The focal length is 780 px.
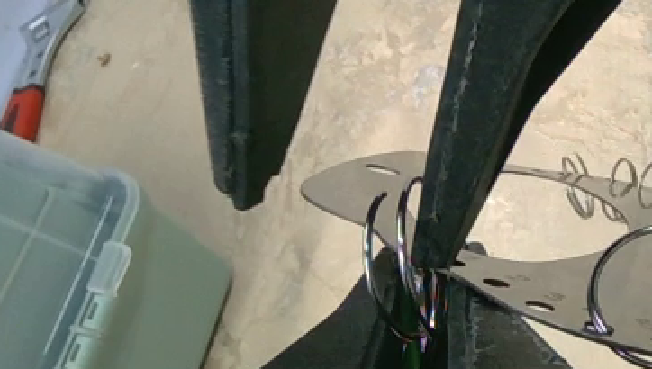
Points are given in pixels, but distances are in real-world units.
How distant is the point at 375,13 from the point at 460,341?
0.48 m

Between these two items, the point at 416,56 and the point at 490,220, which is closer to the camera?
the point at 490,220

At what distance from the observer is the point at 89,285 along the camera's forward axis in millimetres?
409

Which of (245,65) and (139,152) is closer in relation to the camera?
(245,65)

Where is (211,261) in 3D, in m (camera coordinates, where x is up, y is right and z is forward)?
(-0.046, -0.067, 0.499)

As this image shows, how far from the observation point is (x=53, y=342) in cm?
40.3

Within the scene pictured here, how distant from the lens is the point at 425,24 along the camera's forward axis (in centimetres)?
52.8

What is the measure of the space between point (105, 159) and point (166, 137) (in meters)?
0.06

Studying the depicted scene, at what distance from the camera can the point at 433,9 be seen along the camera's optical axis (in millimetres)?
531

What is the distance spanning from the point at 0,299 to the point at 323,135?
22.2cm

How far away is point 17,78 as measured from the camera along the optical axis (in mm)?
761

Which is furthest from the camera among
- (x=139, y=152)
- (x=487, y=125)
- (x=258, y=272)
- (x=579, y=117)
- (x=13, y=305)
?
(x=139, y=152)

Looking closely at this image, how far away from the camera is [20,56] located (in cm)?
77.4

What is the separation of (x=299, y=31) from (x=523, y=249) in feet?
1.09

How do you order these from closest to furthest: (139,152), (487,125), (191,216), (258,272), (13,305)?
(487,125) → (13,305) → (258,272) → (191,216) → (139,152)

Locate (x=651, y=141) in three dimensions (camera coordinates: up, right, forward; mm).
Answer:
(23, 178, 401)

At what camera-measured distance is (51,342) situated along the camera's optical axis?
40.3 cm

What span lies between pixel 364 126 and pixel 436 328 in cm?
40.7

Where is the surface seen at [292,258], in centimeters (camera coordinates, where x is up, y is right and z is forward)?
(-4.5, -1.8, 50.1)

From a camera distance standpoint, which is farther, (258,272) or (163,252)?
(258,272)

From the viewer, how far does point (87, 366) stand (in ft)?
1.32

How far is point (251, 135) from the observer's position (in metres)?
0.11

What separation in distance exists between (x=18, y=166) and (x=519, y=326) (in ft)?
1.11
